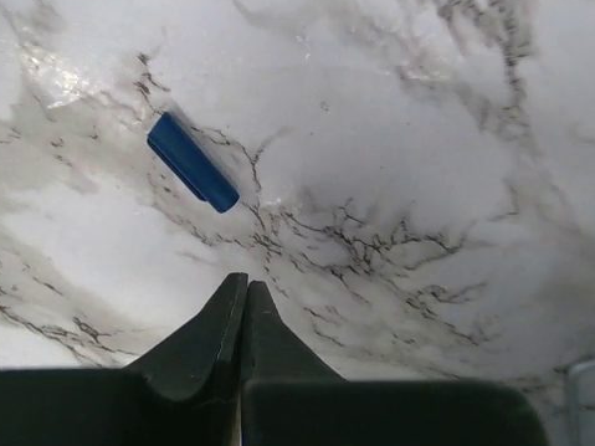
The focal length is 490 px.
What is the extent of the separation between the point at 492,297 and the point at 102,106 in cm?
18.5

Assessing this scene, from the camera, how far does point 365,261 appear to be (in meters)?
0.212

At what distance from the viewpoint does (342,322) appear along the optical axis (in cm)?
22.5

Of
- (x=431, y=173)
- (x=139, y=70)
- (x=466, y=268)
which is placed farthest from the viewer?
(x=466, y=268)

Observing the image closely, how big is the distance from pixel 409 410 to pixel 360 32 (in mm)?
159

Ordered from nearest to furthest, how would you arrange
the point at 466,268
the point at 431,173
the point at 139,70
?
the point at 139,70
the point at 431,173
the point at 466,268

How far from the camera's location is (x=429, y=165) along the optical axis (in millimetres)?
195

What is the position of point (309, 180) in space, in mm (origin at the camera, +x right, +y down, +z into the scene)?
(5, -16, 193)

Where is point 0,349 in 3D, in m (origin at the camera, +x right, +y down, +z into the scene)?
(-0.138, 0.059, 0.214)

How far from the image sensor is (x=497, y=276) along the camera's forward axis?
0.727 ft

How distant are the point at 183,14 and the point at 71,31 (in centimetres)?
3.9

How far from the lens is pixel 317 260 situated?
209mm

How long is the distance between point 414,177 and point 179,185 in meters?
0.093

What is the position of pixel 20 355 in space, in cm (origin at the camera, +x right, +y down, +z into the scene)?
(-13.0, 6.2, 21.7)

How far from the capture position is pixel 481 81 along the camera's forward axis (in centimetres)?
18.2

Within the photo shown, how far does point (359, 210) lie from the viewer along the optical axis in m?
0.201

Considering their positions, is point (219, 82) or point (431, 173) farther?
point (431, 173)

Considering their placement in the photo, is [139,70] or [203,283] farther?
[203,283]

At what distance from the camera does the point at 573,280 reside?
0.226m

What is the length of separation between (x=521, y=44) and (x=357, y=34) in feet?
0.194

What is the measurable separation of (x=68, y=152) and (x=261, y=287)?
99 millimetres

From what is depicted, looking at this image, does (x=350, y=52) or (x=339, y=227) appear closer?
(x=350, y=52)

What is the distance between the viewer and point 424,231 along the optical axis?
0.208 meters
